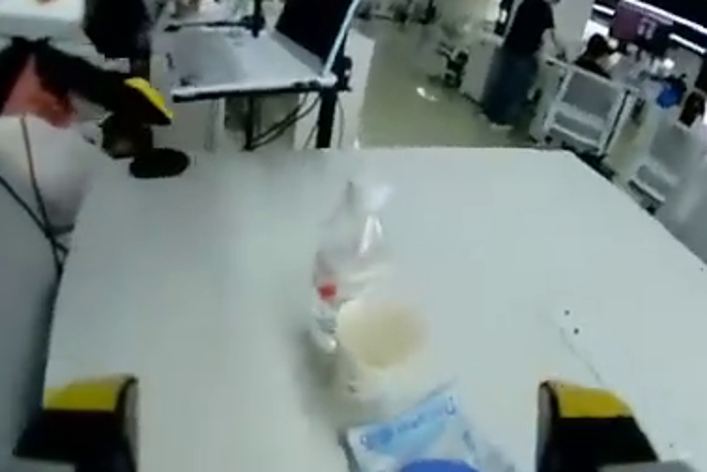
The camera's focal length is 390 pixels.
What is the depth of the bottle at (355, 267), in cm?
32.1
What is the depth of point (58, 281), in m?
0.40
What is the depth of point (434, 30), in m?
4.96
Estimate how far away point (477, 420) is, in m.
0.32
